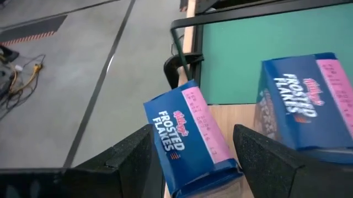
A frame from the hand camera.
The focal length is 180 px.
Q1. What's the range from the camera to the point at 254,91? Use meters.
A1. 0.296 m.

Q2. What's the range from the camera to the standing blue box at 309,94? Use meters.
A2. 0.100 m.

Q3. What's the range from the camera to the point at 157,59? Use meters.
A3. 1.697 m.

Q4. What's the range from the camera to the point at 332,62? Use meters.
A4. 0.108 m.

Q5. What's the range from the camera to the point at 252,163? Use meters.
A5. 0.083 m.

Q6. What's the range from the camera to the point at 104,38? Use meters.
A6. 2.157 m.

